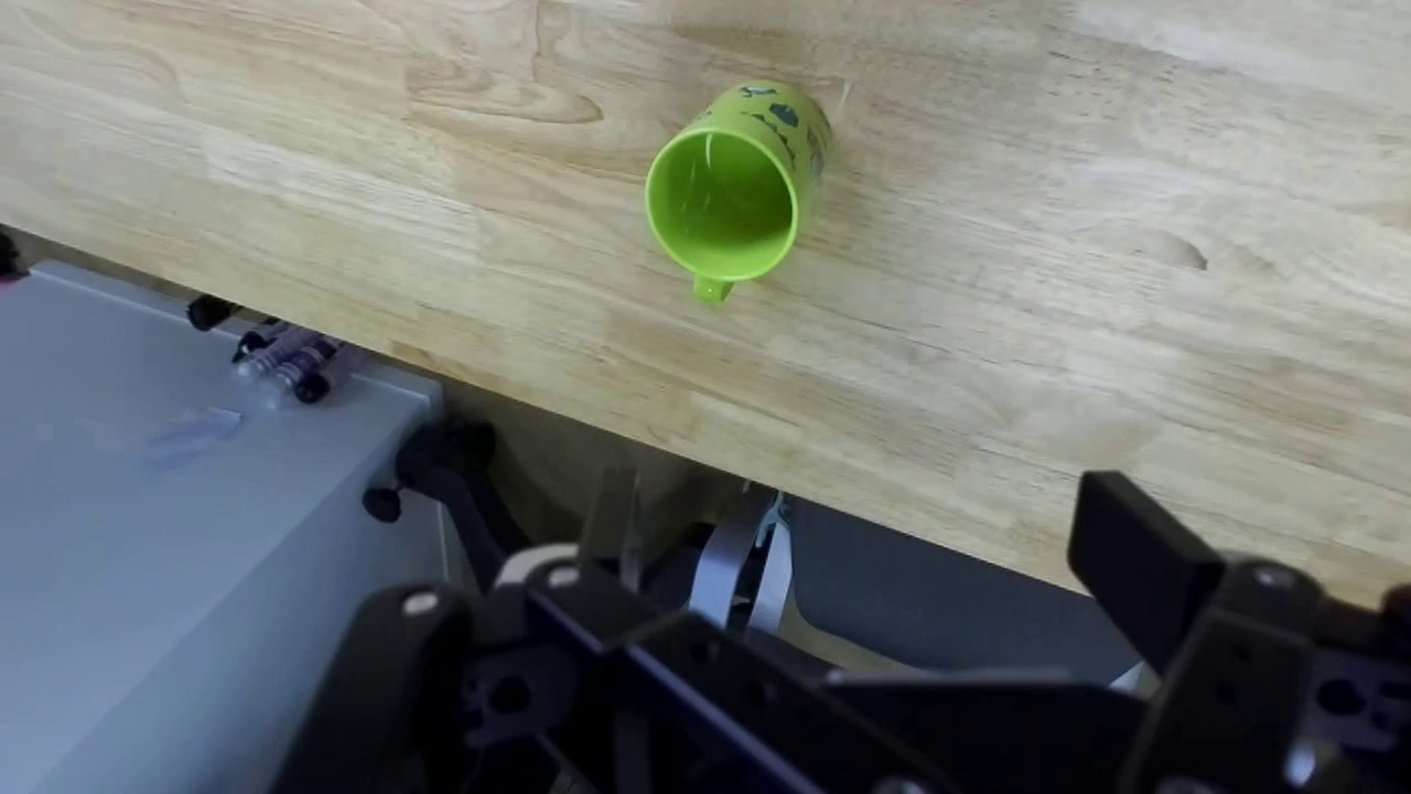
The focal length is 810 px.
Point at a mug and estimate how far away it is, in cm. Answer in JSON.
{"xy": [723, 208], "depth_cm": 50.4}
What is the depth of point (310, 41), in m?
0.56
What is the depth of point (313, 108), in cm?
59.3
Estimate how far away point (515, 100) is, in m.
0.54
